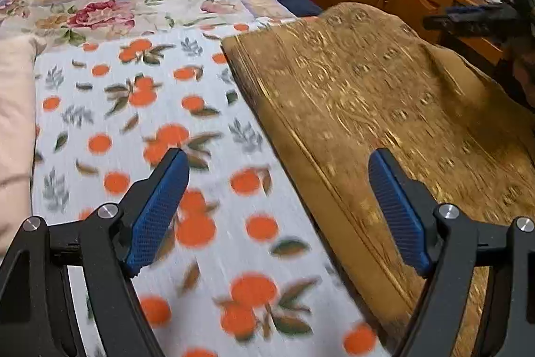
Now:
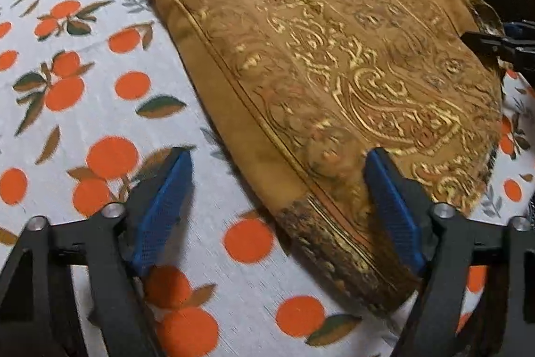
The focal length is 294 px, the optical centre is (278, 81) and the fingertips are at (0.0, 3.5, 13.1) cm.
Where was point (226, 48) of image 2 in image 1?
[353, 203]
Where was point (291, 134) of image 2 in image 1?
[400, 270]
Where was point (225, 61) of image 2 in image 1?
[352, 214]
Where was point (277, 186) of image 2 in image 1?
[387, 306]
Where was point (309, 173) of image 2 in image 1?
[410, 296]
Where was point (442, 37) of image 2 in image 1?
[505, 162]
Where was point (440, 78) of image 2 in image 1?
[496, 214]
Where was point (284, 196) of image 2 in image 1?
[392, 313]
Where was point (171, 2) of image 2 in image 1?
[297, 148]
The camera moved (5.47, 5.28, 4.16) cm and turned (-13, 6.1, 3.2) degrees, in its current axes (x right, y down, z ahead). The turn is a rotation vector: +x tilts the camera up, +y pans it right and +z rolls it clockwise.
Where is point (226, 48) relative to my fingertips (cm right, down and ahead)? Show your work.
In image 1: (353, 203)
Lens distortion: noticeable, but triangulation still works here
With the camera's turn undone = (353, 203) rotated by (13, -6.1, -3.2) degrees = (321, 126)
Disparity in x = 321 - 226 = 95 px
Pixels from centre = 321 - 278 = 43 px
Depth = (focal length * move right - pixels from centre * move ahead) / disparity = (294 * 5.47 - 43 * 4.16) / 95 = (1608.18 - 178.88) / 95 = 1429.3 / 95 = 15.0 cm
Right of the camera = (x - centre x) * depth / focal length = (226 - 278) * 15.0 / 294 = -2.7 cm
Down from the camera = (y - centre y) * depth / focal length = (48 - 81) * 15.0 / 294 = -1.7 cm
Offset = (right, down, depth) - fingertips = (-2.7, -1.7, 15.0) - (0.0, 3.5, 13.1) = (-2.7, -5.2, 1.9) cm
Between the fingers? no
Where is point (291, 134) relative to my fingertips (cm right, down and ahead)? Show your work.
In image 1: (400, 270)
Lens distortion: too large to triangulate
Depth: about 12.1 cm
Right of the camera = (x - centre x) * depth / focal length = (291 - 278) * 12.1 / 294 = 0.5 cm
Down from the camera = (y - centre y) * depth / focal length = (134 - 81) * 12.1 / 294 = 2.2 cm
Offset = (right, down, depth) - fingertips = (0.5, 2.2, 12.1) - (0.0, 3.5, 13.1) = (0.5, -1.3, -1.0) cm
Between the fingers? maybe
